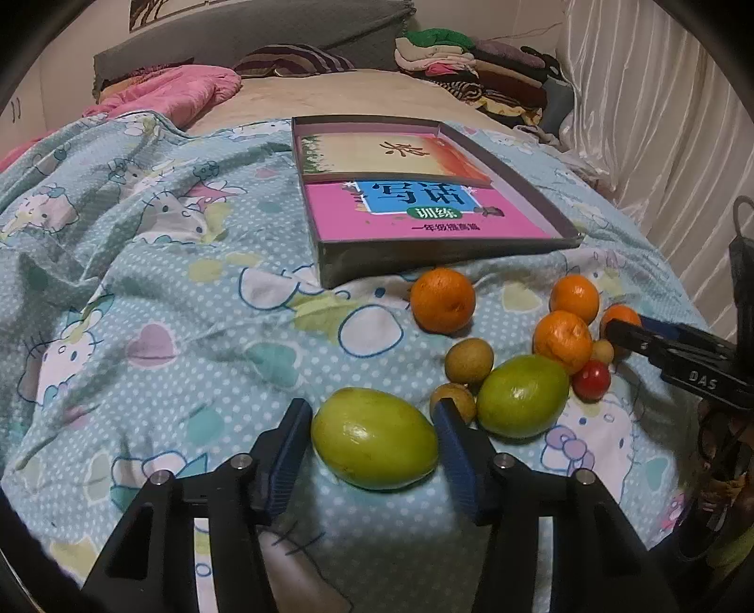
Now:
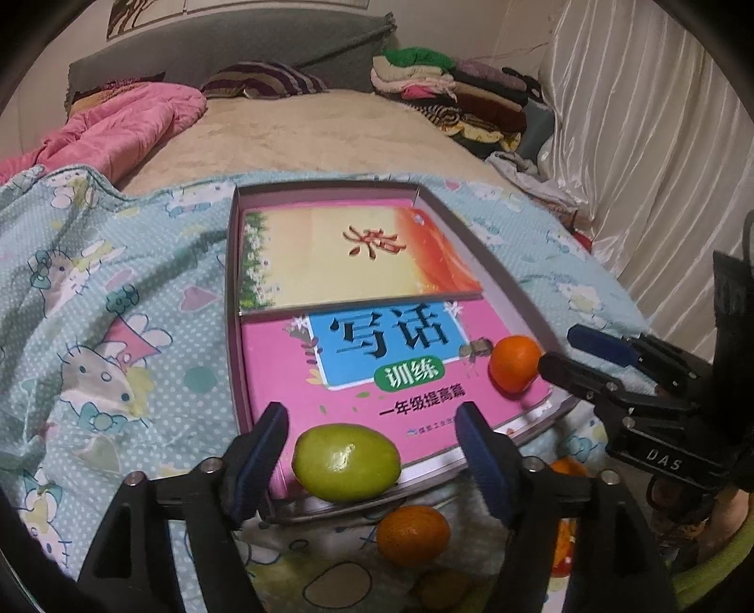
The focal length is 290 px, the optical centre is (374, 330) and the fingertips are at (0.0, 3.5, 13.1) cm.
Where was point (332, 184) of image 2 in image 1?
[369, 118]
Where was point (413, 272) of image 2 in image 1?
[435, 165]
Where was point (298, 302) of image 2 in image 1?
[349, 170]
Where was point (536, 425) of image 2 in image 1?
[541, 246]
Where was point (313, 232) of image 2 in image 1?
[356, 142]
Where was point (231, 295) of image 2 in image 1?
[298, 165]
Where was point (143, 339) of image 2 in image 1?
[222, 191]
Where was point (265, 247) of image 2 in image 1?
[319, 148]
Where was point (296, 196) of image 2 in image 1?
[341, 125]
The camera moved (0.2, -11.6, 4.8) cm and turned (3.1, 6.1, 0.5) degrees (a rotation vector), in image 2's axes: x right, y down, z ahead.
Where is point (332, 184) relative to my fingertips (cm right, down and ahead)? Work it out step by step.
In image 1: (369, 118)
Lens distortion: too large to triangulate
Estimated depth: about 29.8 cm
Right of the camera: about -4.8 cm
Down from the camera: about -16.6 cm
Offset = (right, down, depth) - fingertips = (-4.8, -16.6, 29.8) - (0.0, 3.5, 13.1) = (-4.8, -20.1, 16.7) cm
Between the fingers? no
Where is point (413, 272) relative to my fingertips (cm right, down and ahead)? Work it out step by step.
In image 1: (435, 165)
Lens distortion: too large to triangulate
Estimated depth: about 24.3 cm
Right of the camera = (x - centre x) * depth / focal length = (413 - 374) * 24.3 / 290 = 3.3 cm
Down from the camera = (y - centre y) * depth / focal length = (272 - 330) * 24.3 / 290 = -4.9 cm
Offset = (right, down, depth) - fingertips = (3.3, -4.9, 24.3) - (0.0, 3.5, 13.1) = (3.3, -8.4, 11.2) cm
Between the fingers? no
